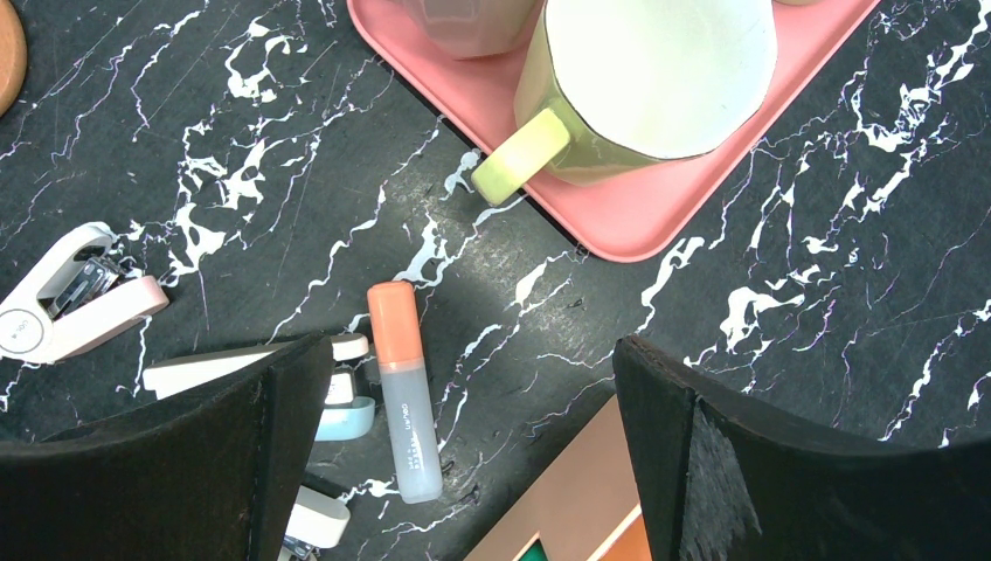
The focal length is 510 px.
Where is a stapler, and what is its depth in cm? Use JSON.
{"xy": [74, 303], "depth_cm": 23.8}
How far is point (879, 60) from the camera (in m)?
0.304
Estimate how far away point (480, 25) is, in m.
0.219
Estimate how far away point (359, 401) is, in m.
0.255
